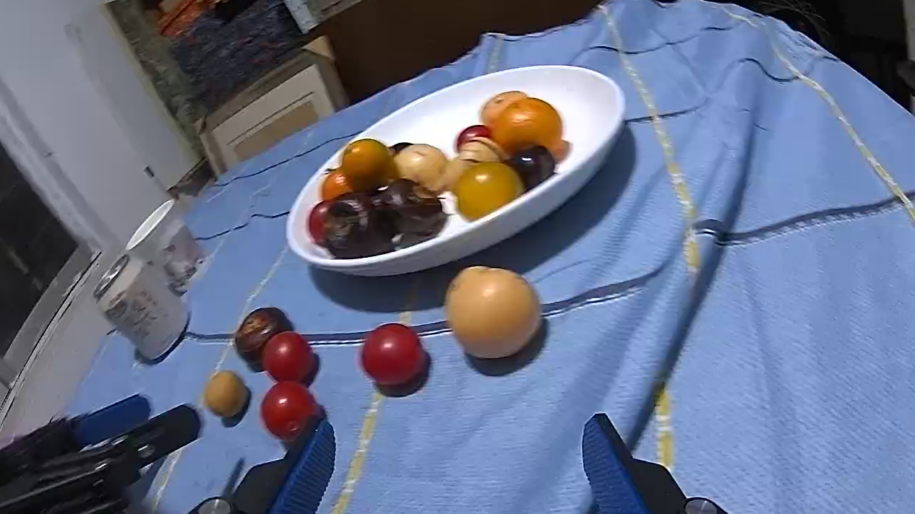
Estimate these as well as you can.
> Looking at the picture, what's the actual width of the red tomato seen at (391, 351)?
2.9 centimetres.
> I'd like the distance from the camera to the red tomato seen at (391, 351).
19.9 centimetres.
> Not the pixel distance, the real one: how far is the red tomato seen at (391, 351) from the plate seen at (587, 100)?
23.9 centimetres.
